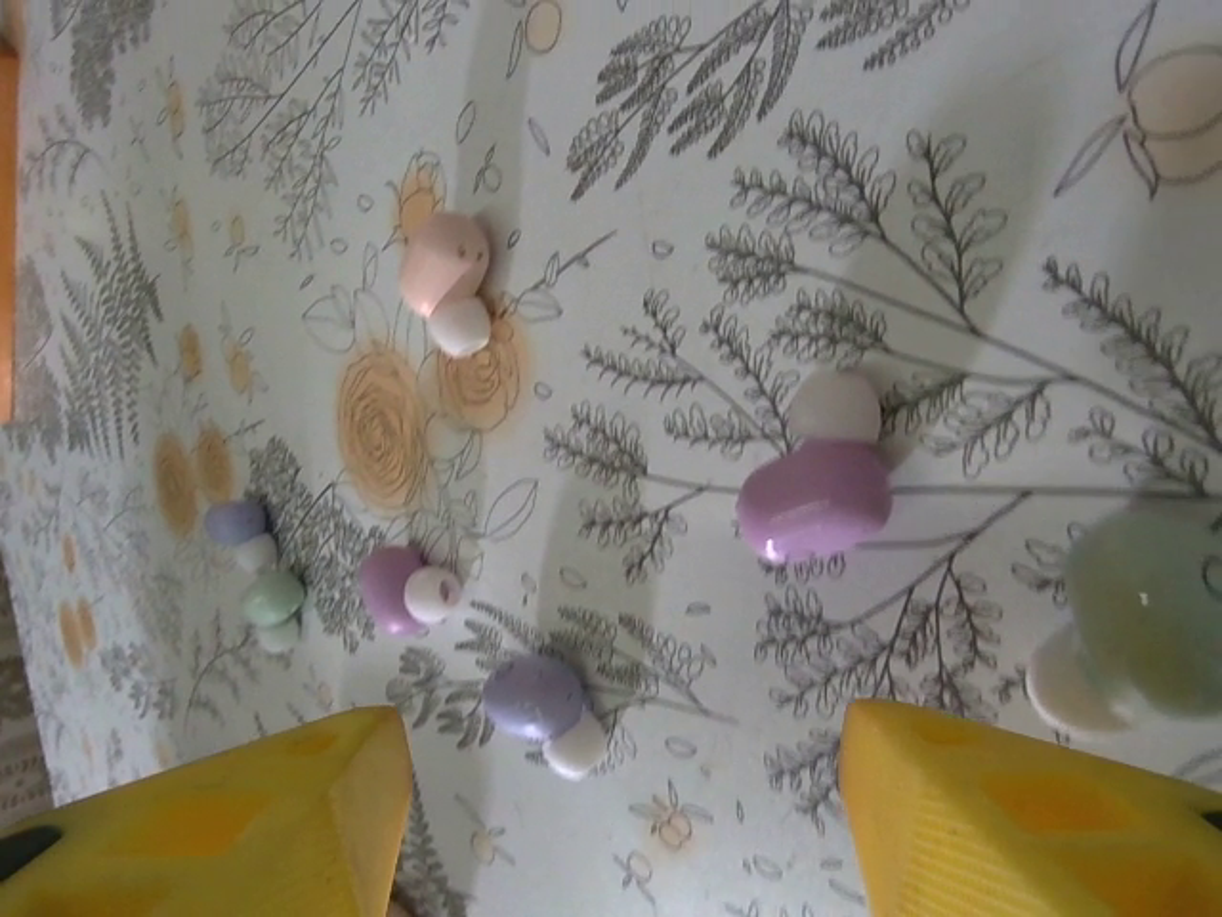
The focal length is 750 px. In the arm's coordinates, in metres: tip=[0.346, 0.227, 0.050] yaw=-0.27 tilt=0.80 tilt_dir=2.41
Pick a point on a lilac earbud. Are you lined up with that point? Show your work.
Lilac earbud: at (816, 501)
Spot straight below the gripper: (772, 660)
Gap right in the picture ≈ 0.015 m
Gap up in the picture ≈ 0.029 m
Picture right, in the arm's axes = (cos(yaw), sin(yaw)) = (cos(-0.27), sin(-0.27)) = (0.964, -0.267)
Picture up, in the arm's axes = (-sin(yaw), cos(yaw)) = (0.267, 0.964)
Move = gap right × picture right + gap up × picture up = 0.015 × (0.964, -0.267) + 0.029 × (0.267, 0.964) = (0.022, 0.024) m
New position = tip + move = (0.346, 0.227) + (0.022, 0.024) = (0.368, 0.251) m
Length of the move = √(0.022² + 0.024²) = 0.033 m
Lined up (within 0.02 m)? 0.033 ≥ 0.02, so no
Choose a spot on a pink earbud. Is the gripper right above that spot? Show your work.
Pink earbud: at (447, 256)
Spot straight below the gripper: (772, 660)
Gap right in the picture ≈ -0.060 m
Gap up in the picture ≈ 0.068 m
Picture right, in the arm's axes = (cos(yaw), sin(yaw)) = (cos(-0.27), sin(-0.27)) = (0.964, -0.267)
Picture up, in the arm's axes = (-sin(yaw), cos(yaw)) = (0.267, 0.964)
Move = gap right × picture right + gap up × picture up = -0.060 × (0.964, -0.267) + 0.068 × (0.267, 0.964) = (-0.040, 0.082) m
New position = tip + move = (0.346, 0.227) + (-0.040, 0.082) = (0.306, 0.309) m
Length of the move = √((-0.040)² + 0.082²) = 0.091 m
Lined up (within 0.02 m)? 0.091 ≥ 0.02, so no
